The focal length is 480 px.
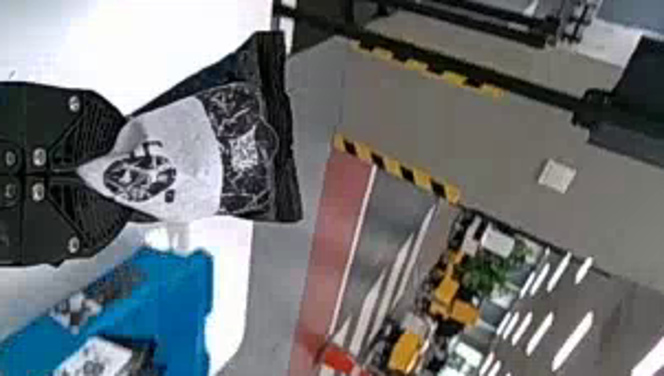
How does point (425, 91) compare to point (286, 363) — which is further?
point (286, 363)

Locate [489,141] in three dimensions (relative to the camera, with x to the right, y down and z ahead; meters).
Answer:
(0.760, -0.229, 2.413)

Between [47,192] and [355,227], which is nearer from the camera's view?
[47,192]

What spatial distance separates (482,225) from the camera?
1018.5 centimetres

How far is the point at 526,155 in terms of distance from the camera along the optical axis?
7.704 ft

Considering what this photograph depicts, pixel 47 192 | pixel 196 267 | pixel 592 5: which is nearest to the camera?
pixel 47 192

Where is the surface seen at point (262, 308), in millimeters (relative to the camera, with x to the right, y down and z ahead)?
(-478, 822, 3227)

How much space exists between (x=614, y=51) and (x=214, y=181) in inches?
469.72

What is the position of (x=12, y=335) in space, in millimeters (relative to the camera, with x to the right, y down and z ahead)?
(-291, 135, 406)

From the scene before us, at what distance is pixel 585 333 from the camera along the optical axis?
6.461m

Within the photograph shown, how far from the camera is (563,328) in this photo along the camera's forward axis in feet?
23.602

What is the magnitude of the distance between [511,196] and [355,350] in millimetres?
4916

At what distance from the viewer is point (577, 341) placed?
6475 millimetres

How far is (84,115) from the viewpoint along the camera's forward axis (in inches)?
6.24

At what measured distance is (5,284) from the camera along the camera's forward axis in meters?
0.383

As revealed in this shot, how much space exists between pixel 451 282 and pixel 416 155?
301.31 inches

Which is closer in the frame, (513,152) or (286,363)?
(513,152)

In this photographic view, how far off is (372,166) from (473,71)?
233.1cm

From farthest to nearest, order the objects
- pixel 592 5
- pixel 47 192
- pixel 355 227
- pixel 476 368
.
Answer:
pixel 592 5 > pixel 476 368 > pixel 355 227 > pixel 47 192

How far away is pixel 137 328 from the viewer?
0.576 m

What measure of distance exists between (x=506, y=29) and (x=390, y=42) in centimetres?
82.7

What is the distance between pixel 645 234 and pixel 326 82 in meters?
1.617

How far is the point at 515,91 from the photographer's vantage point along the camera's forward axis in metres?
1.493
